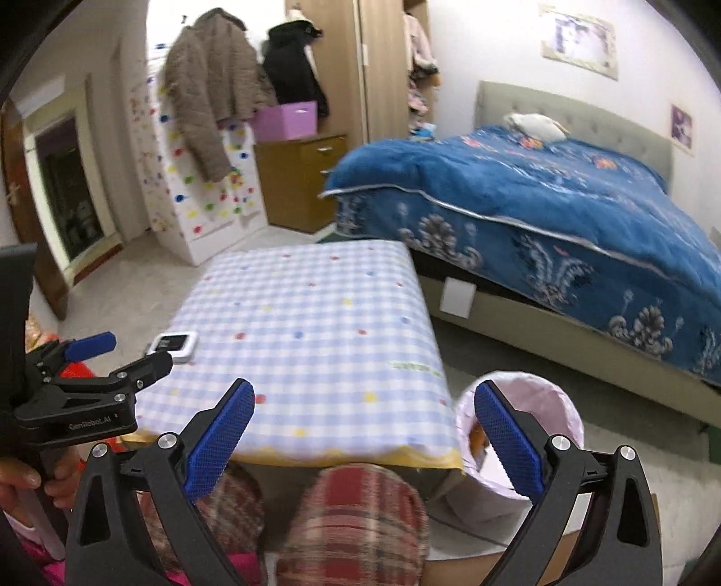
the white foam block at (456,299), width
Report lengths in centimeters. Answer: 8.3 centimetres
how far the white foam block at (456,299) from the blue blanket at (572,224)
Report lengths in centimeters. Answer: 36.7 centimetres
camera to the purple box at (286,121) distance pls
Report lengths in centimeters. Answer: 125.3 centimetres
